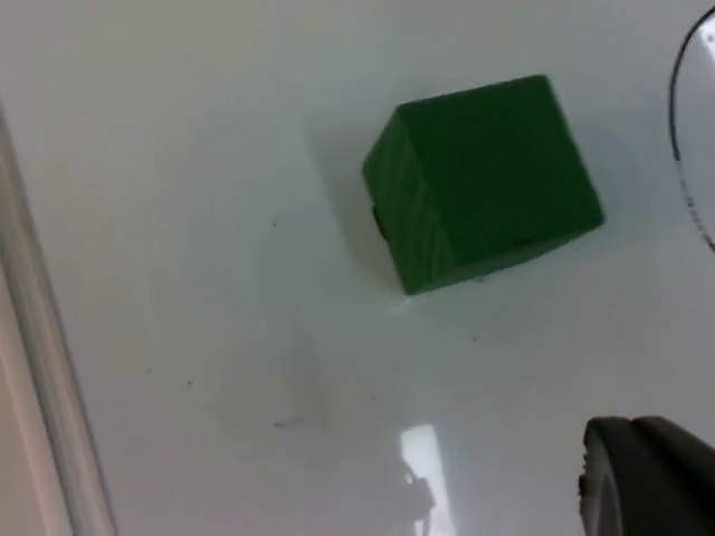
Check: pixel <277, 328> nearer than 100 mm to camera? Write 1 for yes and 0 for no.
0
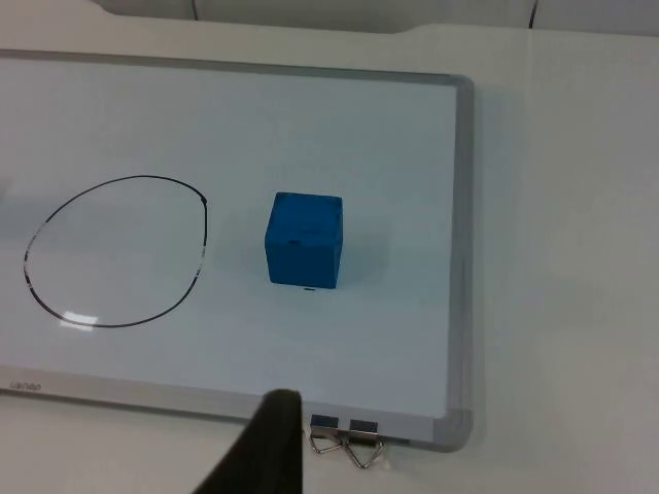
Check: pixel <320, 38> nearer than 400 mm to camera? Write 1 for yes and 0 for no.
0
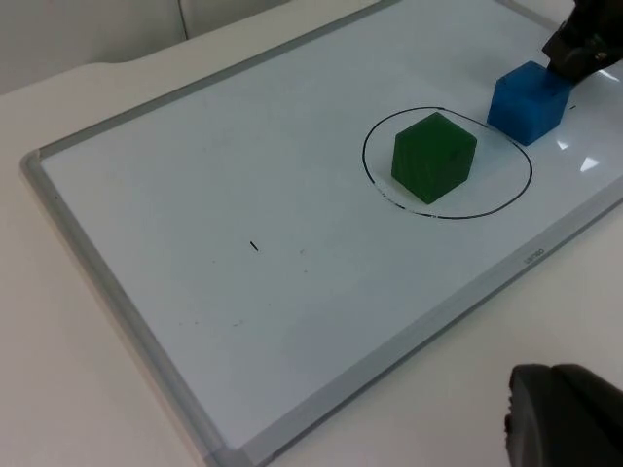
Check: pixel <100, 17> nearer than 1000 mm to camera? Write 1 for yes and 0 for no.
1
